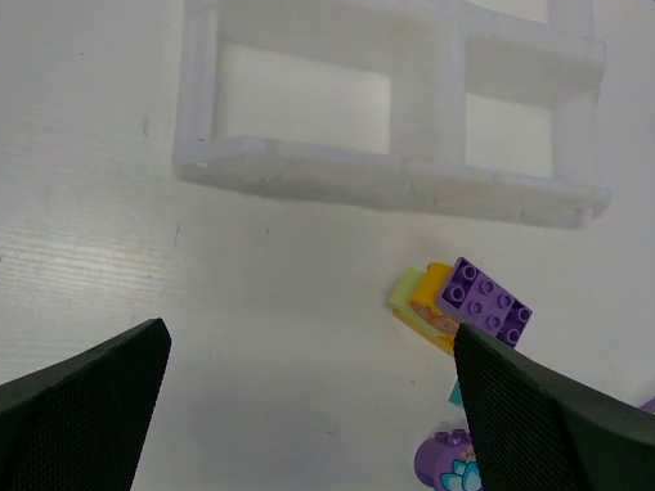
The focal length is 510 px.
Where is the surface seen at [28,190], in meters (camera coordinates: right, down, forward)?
(-0.195, -0.036, 0.329)

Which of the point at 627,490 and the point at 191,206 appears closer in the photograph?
the point at 627,490

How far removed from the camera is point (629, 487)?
0.063 m

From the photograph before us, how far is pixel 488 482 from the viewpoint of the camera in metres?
0.116

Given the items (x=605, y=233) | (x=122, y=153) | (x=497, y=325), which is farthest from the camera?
(x=605, y=233)

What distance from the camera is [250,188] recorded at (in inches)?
14.77

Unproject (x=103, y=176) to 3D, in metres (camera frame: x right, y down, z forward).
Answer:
(-0.152, -0.047, 0.345)

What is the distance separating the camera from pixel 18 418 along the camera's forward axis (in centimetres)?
7.9

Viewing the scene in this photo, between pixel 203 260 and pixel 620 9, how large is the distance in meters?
0.487

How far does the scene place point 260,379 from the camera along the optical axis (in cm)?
35.7

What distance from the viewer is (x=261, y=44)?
0.385 m

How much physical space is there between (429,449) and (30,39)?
405 mm

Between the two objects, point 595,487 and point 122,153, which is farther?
point 122,153

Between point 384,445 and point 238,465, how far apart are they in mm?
111

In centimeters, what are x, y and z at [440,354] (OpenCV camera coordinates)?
(9.2, 8.8, 40.3)

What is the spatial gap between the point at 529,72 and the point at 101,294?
0.370 m

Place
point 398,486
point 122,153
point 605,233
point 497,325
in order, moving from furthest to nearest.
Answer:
1. point 605,233
2. point 398,486
3. point 122,153
4. point 497,325

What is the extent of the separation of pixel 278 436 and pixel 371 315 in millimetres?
113

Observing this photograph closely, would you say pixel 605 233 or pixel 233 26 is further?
pixel 605 233

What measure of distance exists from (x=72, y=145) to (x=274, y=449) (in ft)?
0.826

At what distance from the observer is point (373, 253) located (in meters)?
0.398

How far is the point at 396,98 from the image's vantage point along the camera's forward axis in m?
0.411

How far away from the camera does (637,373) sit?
463mm
